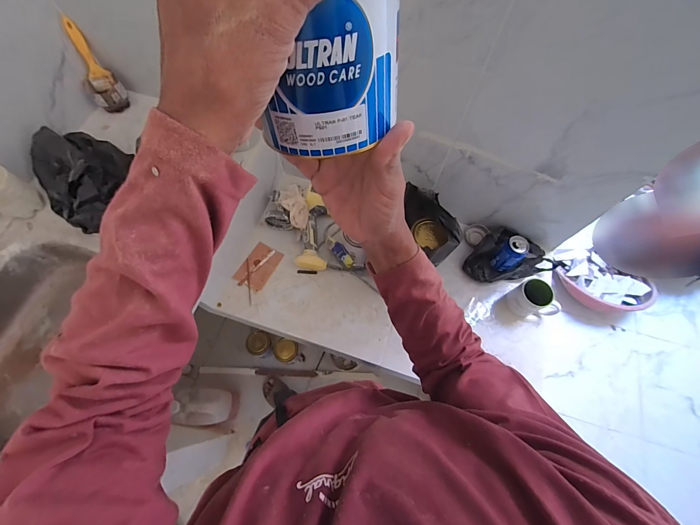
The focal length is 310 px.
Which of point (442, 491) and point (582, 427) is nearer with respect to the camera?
point (442, 491)

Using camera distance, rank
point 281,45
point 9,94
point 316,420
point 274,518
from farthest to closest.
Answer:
1. point 9,94
2. point 316,420
3. point 274,518
4. point 281,45

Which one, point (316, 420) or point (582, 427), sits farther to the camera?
point (582, 427)

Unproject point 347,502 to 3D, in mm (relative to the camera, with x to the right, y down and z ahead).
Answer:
(-2, 172, 224)

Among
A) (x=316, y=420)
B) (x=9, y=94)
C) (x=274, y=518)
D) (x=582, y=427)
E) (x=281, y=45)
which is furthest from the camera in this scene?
(x=582, y=427)

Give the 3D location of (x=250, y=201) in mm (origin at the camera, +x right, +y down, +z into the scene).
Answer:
(-297, -183, 938)

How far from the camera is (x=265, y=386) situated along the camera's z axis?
1.429 metres

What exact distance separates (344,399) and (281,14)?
1.384ft

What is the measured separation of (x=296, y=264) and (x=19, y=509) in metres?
0.754

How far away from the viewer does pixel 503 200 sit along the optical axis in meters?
0.849

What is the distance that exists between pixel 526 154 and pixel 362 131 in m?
0.676

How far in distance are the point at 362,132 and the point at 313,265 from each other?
69.1 cm

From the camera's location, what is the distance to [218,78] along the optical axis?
147 mm

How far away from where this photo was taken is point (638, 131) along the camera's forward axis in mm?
644

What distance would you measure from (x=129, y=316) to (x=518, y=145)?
832 millimetres

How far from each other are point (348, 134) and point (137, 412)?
0.857ft

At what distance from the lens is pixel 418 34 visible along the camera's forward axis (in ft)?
1.805

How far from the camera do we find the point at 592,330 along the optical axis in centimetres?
154.0

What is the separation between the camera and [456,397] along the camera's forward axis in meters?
0.349

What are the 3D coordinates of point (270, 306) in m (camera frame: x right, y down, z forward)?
(-0.225, 0.124, 0.888)

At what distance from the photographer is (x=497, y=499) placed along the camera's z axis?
0.221m

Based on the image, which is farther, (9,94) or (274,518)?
(9,94)

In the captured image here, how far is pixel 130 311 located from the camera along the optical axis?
19.6 centimetres
